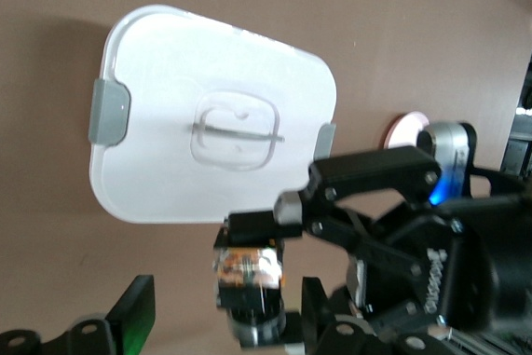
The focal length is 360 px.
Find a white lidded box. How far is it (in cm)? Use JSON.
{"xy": [183, 99], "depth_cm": 40.0}
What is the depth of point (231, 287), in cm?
21.8
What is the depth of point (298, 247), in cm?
79.2
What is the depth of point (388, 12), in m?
0.768
